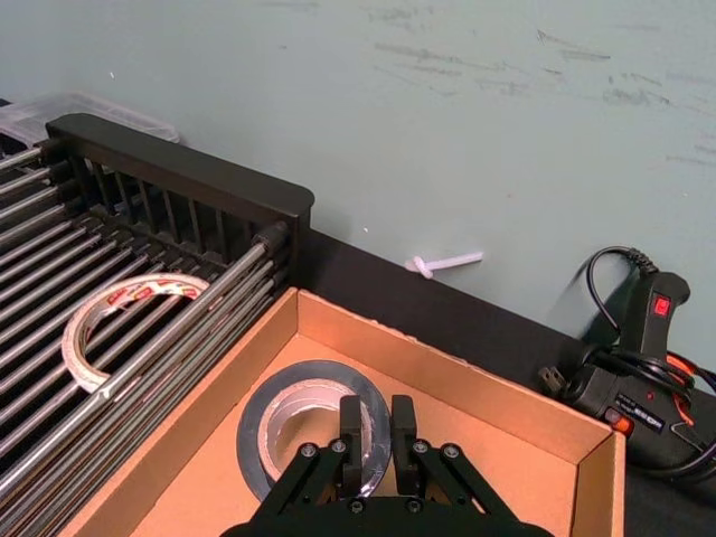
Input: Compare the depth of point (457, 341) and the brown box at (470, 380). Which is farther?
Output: point (457, 341)
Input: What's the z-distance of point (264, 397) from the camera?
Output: 18.2 cm
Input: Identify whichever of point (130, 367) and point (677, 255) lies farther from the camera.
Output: point (677, 255)
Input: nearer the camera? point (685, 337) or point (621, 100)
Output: point (621, 100)
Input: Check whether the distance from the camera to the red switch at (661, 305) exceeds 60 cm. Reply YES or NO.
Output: NO
